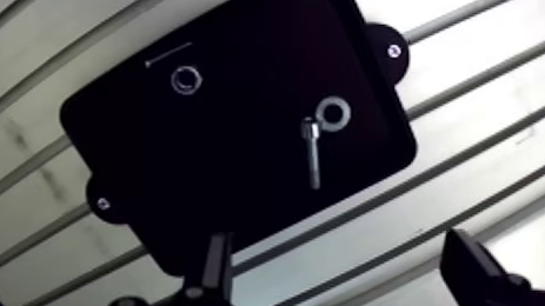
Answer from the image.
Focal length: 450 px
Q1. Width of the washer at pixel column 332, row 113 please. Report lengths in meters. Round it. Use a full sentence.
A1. A grasp on the washer at pixel column 332, row 113 requires a jaw opening of about 0.02 meters.

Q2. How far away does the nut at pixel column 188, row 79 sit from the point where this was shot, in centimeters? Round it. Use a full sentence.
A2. In camera coordinates, the nut at pixel column 188, row 79 has a depth of 27 centimeters.

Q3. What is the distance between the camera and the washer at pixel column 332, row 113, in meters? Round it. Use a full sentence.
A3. From the lens, the washer at pixel column 332, row 113 is about 0.29 meters away.

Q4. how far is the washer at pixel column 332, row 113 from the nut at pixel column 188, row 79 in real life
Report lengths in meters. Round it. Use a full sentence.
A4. The nut at pixel column 188, row 79 and the washer at pixel column 332, row 113 are 0.09 meters apart.

